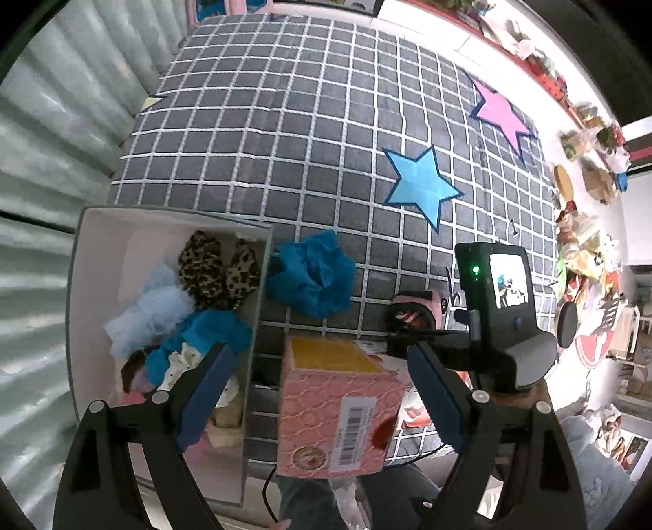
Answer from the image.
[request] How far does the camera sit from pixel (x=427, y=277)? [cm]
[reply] That's 30.5 cm.
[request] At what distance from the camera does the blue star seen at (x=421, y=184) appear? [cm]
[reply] 30.7 cm from the camera.
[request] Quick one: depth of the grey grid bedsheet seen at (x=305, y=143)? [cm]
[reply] Maybe 28.4 cm.
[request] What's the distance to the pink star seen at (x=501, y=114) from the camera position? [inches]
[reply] Roughly 13.3 in from the viewpoint.
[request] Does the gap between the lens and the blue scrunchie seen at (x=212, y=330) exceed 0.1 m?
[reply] Yes
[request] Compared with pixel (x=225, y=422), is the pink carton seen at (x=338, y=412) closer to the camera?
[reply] Yes
